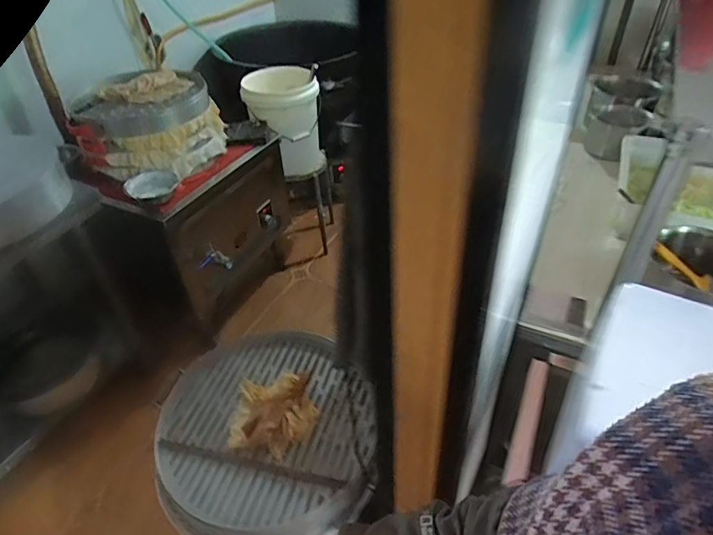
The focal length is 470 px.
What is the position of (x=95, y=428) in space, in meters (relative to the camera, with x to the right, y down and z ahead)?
(-0.893, 0.551, 1.616)

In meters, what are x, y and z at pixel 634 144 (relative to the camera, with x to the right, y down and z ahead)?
(0.734, -0.325, 1.247)

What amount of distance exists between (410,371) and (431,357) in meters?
0.038

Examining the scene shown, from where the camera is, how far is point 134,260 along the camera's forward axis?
1.539 m

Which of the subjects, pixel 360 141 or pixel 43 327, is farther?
pixel 43 327

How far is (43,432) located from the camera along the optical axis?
5.015 ft

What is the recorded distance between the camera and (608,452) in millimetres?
234

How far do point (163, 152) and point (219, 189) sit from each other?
270 millimetres

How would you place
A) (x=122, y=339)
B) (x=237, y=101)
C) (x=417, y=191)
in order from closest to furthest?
(x=417, y=191) < (x=122, y=339) < (x=237, y=101)

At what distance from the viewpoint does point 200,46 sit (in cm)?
222.3

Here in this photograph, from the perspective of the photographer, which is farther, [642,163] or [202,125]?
[202,125]

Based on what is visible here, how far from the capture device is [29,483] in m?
1.474

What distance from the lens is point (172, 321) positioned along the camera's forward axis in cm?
169.9

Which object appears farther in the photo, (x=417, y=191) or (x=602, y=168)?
(x=602, y=168)

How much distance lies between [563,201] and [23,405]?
5.657 ft

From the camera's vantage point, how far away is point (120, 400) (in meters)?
1.675

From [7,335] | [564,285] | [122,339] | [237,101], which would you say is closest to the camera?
[564,285]

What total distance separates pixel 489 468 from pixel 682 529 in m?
1.001

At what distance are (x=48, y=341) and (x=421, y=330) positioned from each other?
1.514 m

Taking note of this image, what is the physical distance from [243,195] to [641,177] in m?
1.370

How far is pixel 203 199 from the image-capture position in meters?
1.710

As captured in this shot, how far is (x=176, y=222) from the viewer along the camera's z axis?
5.135 feet

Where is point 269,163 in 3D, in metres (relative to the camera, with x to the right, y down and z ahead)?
(-0.362, -0.431, 1.967)
